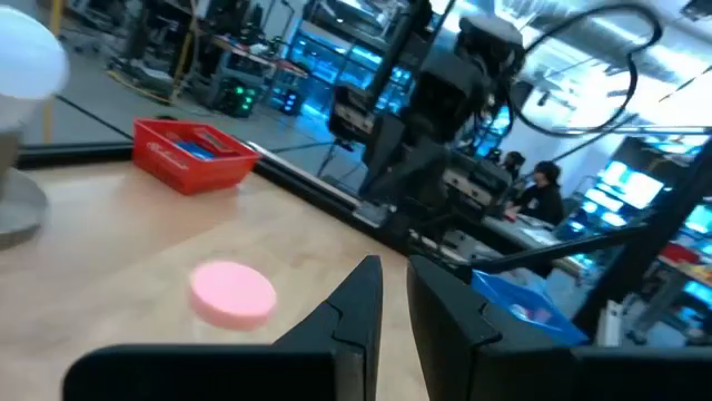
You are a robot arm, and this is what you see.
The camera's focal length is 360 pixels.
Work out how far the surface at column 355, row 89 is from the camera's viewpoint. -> 341 millimeters
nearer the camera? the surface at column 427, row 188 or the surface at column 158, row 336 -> The surface at column 158, row 336
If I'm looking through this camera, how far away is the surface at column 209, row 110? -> 4097 millimeters
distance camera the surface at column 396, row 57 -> 1072 millimeters
